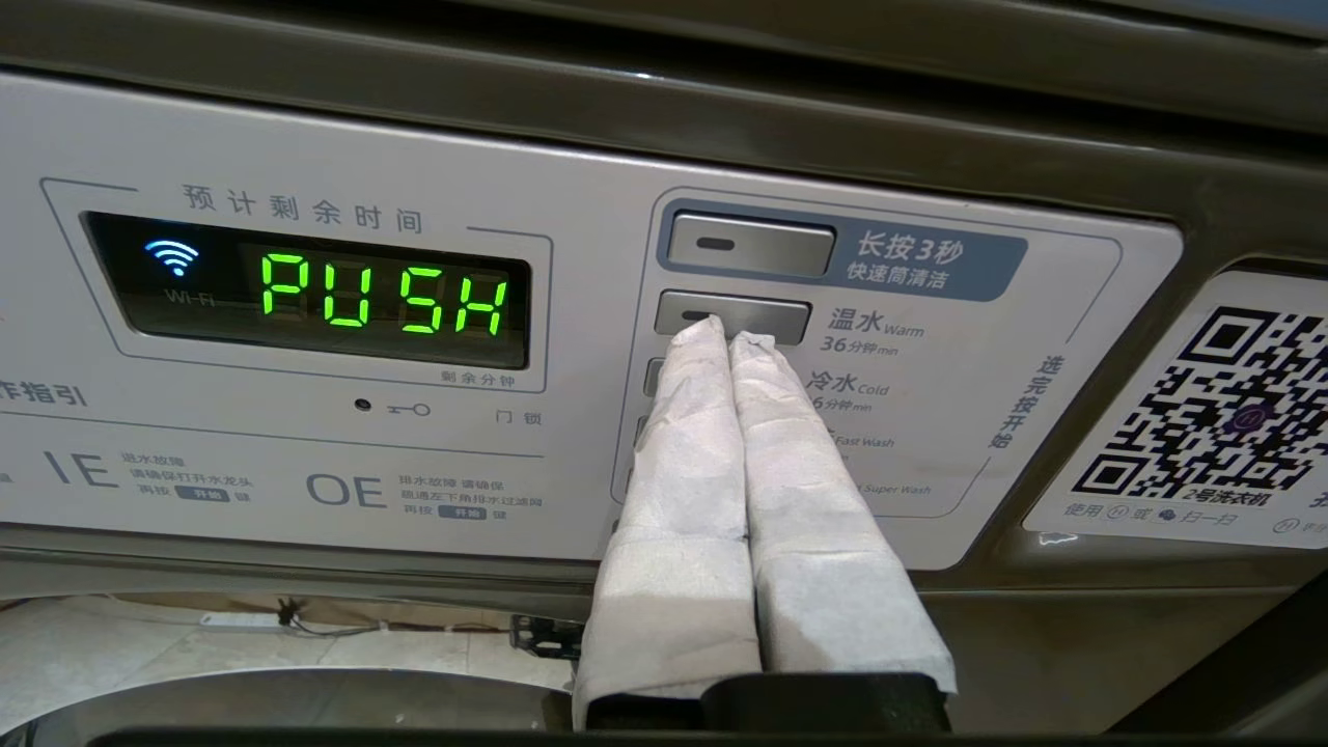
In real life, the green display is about 7 cm long.
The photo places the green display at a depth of 12 cm.
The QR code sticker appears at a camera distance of 16 cm.
